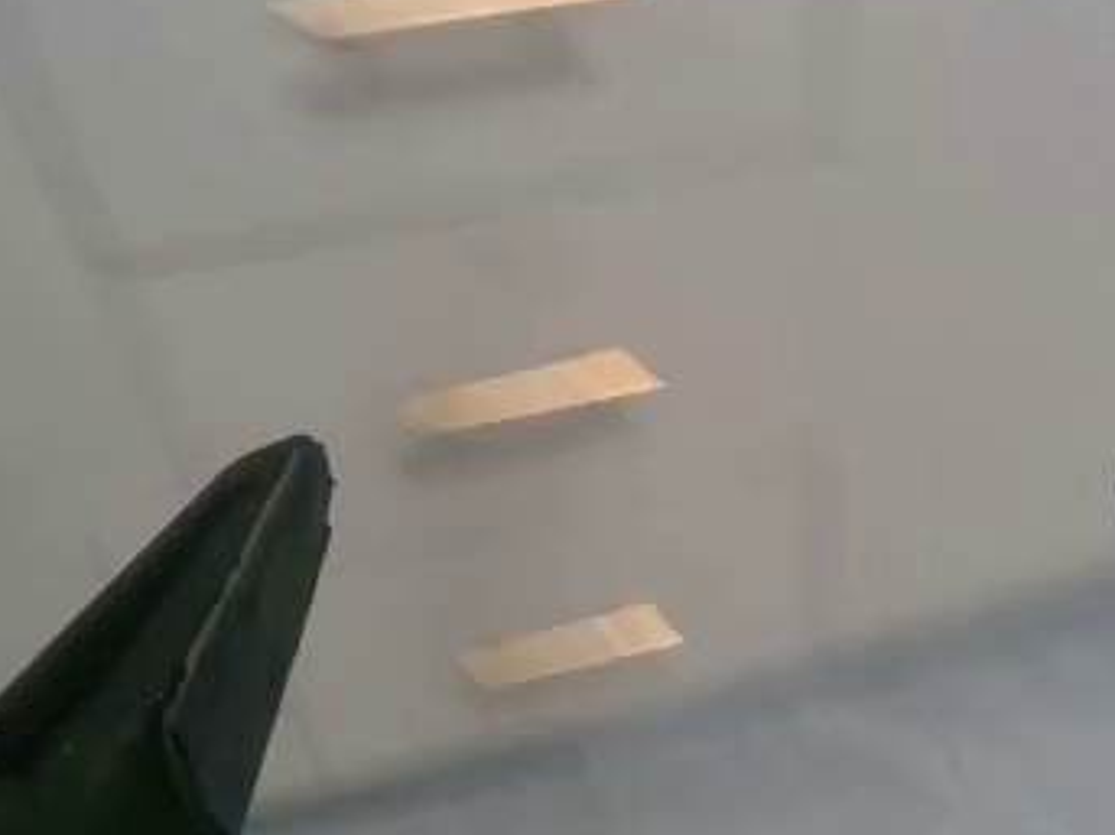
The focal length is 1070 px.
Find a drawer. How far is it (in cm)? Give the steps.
Position in the image: (248, 128)
Edges: (43, 74), (801, 74)
Size in pixels = 801 - 43 = 758 px
Physical size ≈ 40.7 cm
Distance = focal length · physical size / size in pixels = 1070 · 40.7 / 758 = 57.5 cm
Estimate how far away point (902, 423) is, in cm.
84.7
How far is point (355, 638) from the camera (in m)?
0.797
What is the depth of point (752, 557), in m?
0.887
